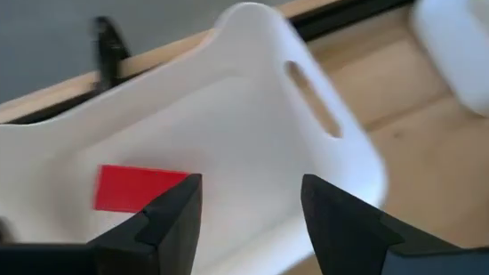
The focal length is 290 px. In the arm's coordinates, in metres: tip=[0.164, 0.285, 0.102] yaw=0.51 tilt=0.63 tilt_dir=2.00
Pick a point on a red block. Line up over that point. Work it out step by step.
Red block: pixel (128, 185)
Spot straight below the gripper: (235, 206)
Error right in the image ~ -0.074 m
Error up in the image ~ 0.011 m
Image right, in the arm's axes = (cos(yaw), sin(yaw)) = (cos(0.51), sin(0.51)) = (0.873, 0.488)
Image up, in the arm's axes = (-sin(yaw), cos(yaw)) = (-0.488, 0.873)
Move = error right * image right + error up * image up = -0.074 * (0.873, 0.488) + 0.011 * (-0.488, 0.873) = (-0.070, -0.027) m
Target = tip + move = (0.164, 0.285) + (-0.070, -0.027) = (0.094, 0.258) m
Length of the move = sqrt((-0.070)**2 + (-0.027)**2) = 0.075 m
Already lined up (within 0.02 m)? 0.075 >= 0.02, so no
